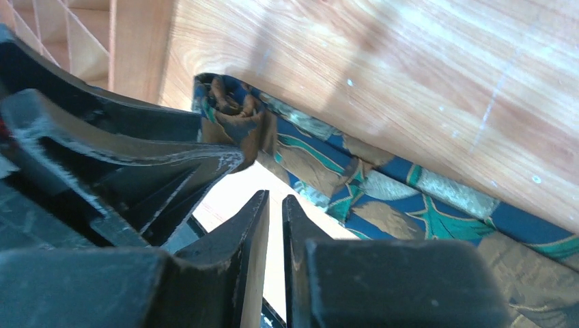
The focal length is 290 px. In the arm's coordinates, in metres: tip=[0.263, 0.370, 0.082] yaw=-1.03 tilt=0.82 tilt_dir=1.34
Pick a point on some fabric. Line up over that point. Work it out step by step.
Fabric: at (390, 201)
Going straight down, the gripper lands at: (327, 168)
Offset right in the image ~ 0.041 m
Offset up in the image ~ -0.011 m
Image right, in the arm's axes = (cos(yaw), sin(yaw)) = (cos(-1.03), sin(-1.03)) = (0.515, -0.857)
Image up, in the arm's axes = (-sin(yaw), cos(yaw)) = (0.857, 0.515)
Move = offset right * image right + offset up * image up = 0.041 * (0.515, -0.857) + (-0.011) * (0.857, 0.515) = (0.012, -0.041) m
New position = tip + move = (0.263, 0.370) + (0.012, -0.041) = (0.275, 0.329) m
Distance to move = sqrt(0.012**2 + (-0.041)**2) = 0.043 m
Lined up before moving (within 0.02 m)? 0.043 >= 0.02, so no
